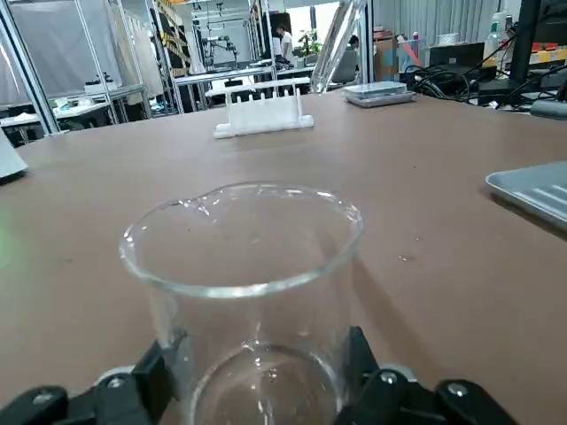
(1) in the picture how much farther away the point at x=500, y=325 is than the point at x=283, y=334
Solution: 4.6cm
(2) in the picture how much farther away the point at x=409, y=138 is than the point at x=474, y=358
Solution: 39.5cm
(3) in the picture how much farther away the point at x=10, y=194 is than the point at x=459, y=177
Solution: 17.9cm
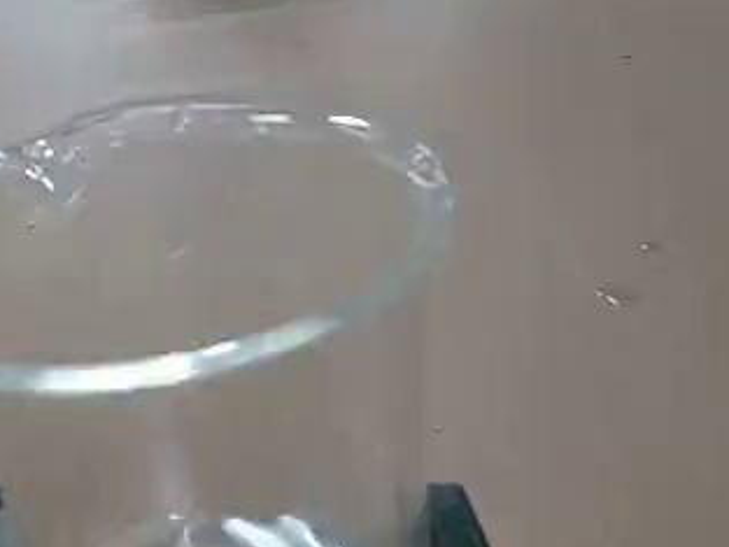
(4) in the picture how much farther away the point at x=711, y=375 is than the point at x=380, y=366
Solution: 9.9cm
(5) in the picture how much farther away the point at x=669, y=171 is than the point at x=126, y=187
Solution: 17.9cm
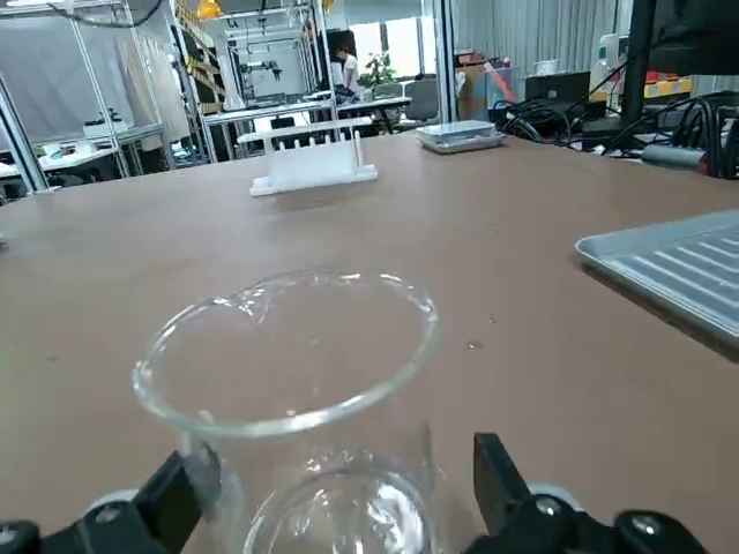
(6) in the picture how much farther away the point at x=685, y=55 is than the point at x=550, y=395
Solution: 71.3cm
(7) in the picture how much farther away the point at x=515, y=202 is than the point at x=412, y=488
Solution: 36.9cm
